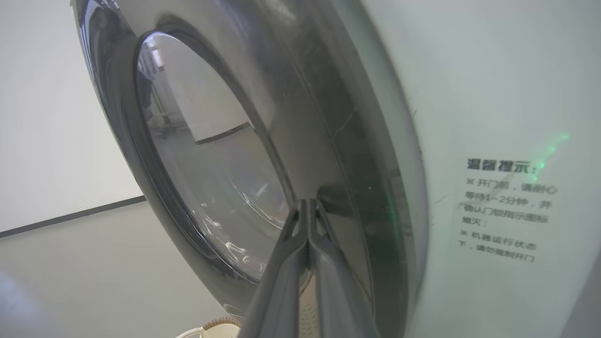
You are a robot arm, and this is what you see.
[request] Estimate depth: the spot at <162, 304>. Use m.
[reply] 0.70 meters.
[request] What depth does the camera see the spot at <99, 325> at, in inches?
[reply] 26 inches.
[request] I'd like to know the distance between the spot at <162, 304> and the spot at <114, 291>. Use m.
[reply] 0.25 meters.
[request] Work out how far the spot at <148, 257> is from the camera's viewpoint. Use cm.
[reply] 94 centimeters.
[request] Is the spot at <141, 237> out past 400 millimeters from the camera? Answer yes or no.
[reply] Yes.
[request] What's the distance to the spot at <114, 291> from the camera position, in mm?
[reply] 789 millimeters.
